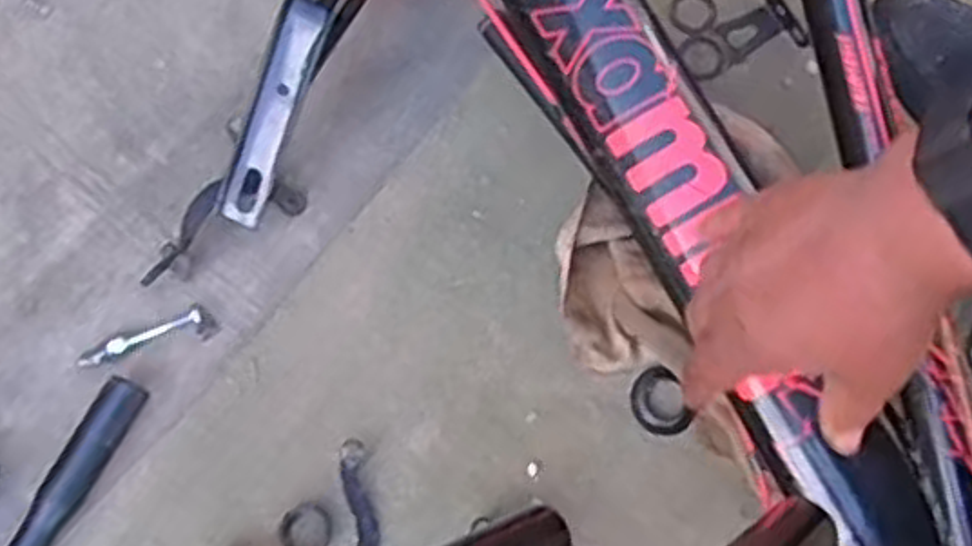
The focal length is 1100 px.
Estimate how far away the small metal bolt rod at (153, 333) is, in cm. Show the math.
Edge pixels: (77, 359), (218, 324)
Actual size ≈ 9.5 cm
Size in pixels = √((218 - 77)² + (359 - 324)²) = 145 px
Depth = focal length × actual size / size in pixels = 1100 × 9.5 / 145 = 72.1 cm
